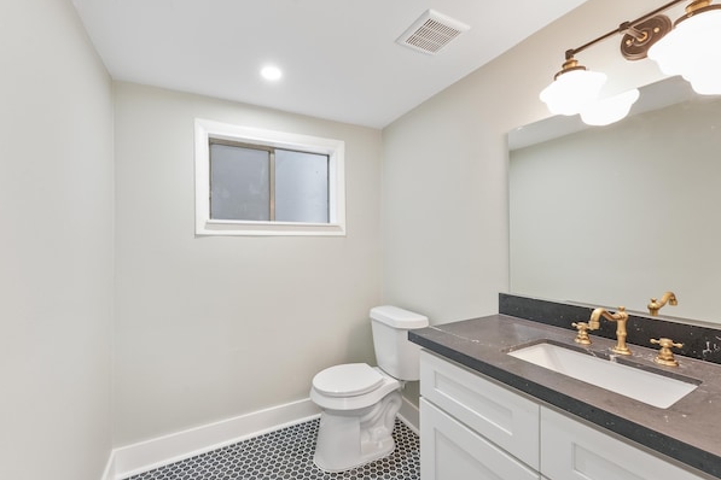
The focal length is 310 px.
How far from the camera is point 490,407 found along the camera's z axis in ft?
3.10

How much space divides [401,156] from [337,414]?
5.83 feet

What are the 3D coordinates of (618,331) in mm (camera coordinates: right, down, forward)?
(886, 315, 1075)

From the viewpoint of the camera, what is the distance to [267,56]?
1.54 metres

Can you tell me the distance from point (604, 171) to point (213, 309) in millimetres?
2135

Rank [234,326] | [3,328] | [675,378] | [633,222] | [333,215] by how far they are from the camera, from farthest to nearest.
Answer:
[333,215] > [234,326] > [633,222] > [675,378] > [3,328]

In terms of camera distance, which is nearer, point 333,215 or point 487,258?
point 487,258

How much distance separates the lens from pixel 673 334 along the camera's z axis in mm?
1032

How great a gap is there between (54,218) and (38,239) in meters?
0.14

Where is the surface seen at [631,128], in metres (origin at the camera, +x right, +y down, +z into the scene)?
(0.99, -0.41, 1.16)

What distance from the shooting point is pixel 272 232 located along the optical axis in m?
2.13

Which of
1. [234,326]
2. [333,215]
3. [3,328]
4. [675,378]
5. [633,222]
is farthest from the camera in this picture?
[333,215]

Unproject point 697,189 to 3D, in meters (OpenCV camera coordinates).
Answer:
(1.07, -0.16, 1.01)

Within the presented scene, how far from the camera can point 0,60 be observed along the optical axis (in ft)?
2.39

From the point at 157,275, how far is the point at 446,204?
178cm

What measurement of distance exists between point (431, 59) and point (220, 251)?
165cm

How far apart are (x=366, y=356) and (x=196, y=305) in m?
1.33

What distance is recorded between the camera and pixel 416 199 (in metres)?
2.17

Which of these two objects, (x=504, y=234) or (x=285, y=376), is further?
(x=285, y=376)

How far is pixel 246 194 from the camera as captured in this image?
2194mm

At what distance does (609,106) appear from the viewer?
119cm

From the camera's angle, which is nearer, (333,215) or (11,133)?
(11,133)

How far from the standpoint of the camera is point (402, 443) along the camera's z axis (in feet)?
6.41
